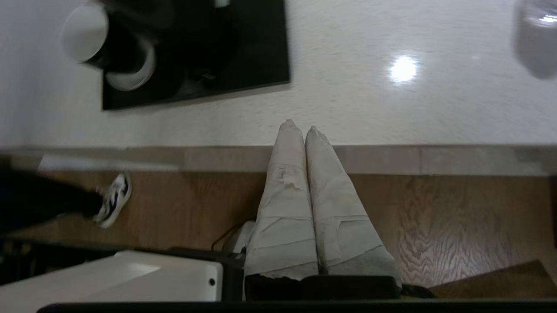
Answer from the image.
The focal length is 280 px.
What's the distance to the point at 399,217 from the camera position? about 1.196 m
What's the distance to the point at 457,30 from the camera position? about 0.359 m
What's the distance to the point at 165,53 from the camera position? about 0.489 m
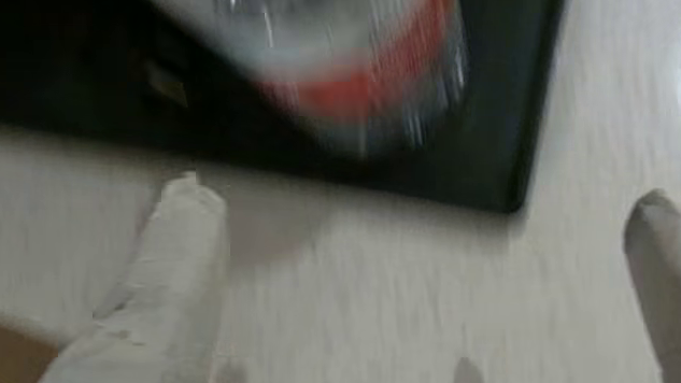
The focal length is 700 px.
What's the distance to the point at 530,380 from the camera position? about 0.220 m
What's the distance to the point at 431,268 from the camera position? about 0.235 m
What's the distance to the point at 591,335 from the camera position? about 0.218 m
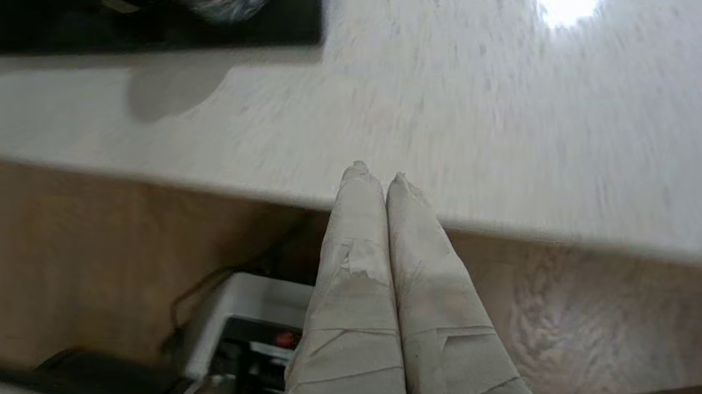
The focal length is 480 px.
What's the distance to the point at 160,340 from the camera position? about 1.350 m
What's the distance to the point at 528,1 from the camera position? about 0.255 m
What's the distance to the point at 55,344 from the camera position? about 1.443 m
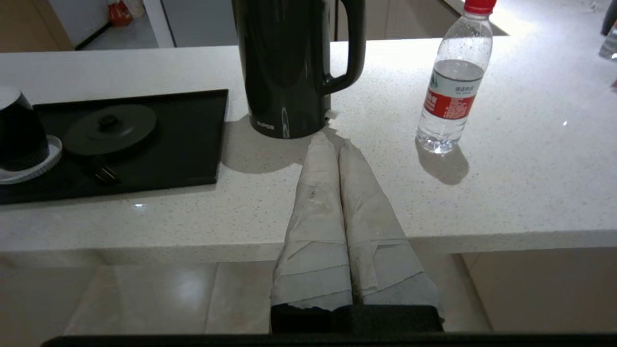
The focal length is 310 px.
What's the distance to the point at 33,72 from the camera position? about 0.663 m
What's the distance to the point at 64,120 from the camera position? about 0.525 m
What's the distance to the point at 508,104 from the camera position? about 0.537 m
